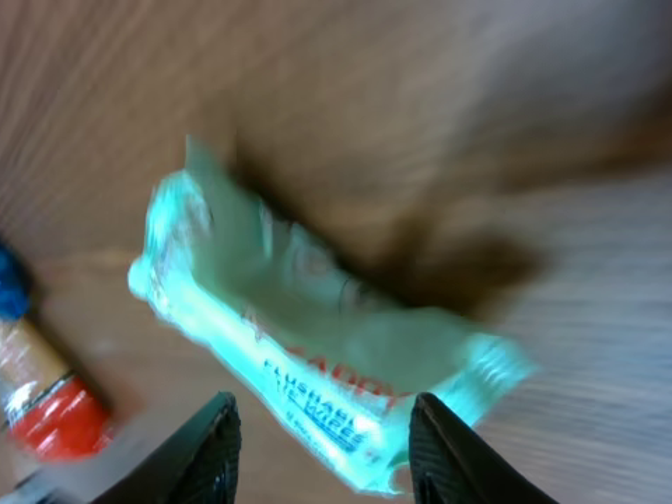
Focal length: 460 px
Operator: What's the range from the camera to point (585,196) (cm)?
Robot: 10.2
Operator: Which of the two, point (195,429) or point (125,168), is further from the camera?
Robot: point (125,168)
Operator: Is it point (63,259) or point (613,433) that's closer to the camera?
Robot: point (613,433)
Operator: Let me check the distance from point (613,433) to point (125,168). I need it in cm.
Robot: 19.8
